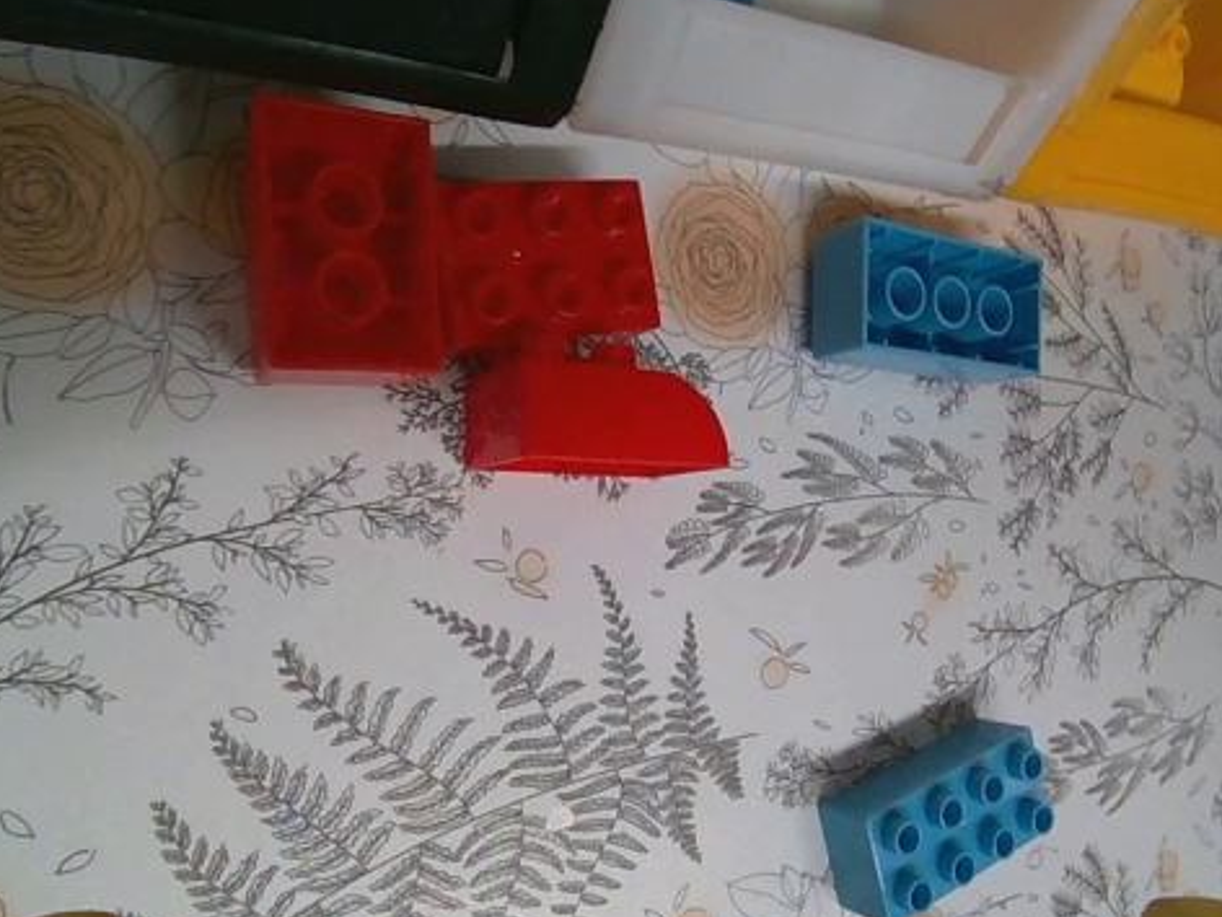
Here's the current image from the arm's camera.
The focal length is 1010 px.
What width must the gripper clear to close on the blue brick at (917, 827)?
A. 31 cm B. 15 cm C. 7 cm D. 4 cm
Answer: D
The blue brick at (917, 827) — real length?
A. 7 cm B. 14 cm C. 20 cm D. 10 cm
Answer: A
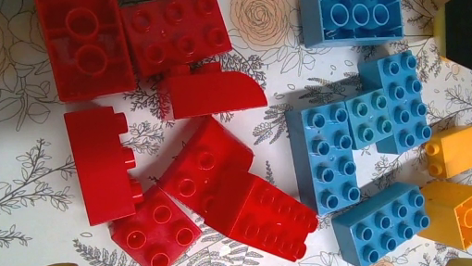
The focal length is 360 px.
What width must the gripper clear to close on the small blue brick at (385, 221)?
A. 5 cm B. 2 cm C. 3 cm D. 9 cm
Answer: C
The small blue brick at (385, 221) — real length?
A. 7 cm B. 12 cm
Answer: A
